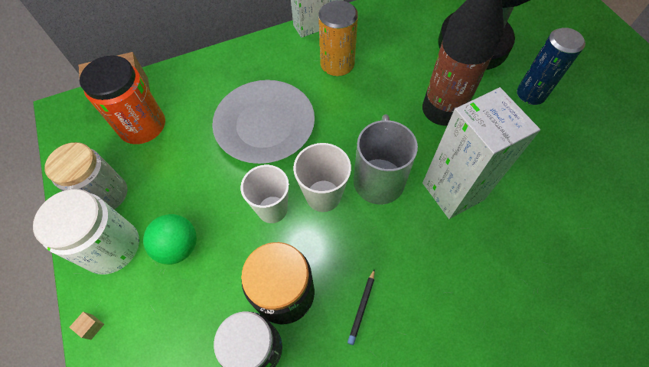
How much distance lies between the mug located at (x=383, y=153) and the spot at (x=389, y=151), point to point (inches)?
0.6 inches
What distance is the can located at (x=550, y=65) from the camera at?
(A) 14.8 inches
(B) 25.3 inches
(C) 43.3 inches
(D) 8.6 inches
B
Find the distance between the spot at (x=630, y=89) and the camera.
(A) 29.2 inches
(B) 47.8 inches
A
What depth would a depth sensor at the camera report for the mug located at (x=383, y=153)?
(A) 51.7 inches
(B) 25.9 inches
B
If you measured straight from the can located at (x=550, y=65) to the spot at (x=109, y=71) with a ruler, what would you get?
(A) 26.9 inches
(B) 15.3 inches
A
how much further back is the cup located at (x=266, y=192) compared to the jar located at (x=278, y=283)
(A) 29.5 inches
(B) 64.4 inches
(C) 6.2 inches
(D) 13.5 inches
C
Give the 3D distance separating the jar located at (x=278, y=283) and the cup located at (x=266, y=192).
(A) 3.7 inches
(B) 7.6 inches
B
